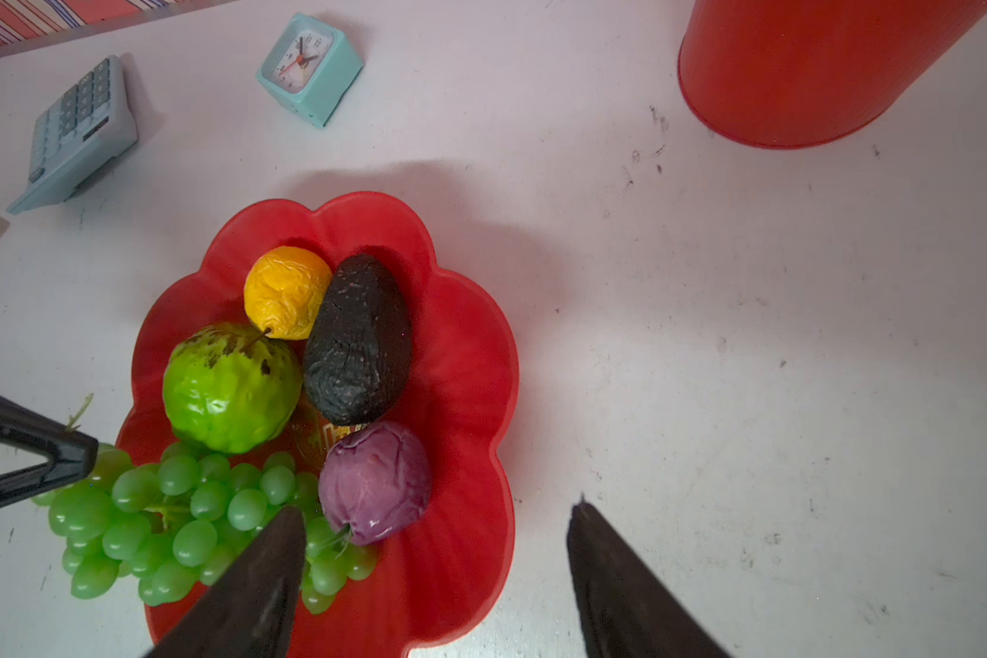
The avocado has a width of 55 mm.
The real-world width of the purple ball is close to 54 mm.
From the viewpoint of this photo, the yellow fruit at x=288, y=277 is 227 mm away.
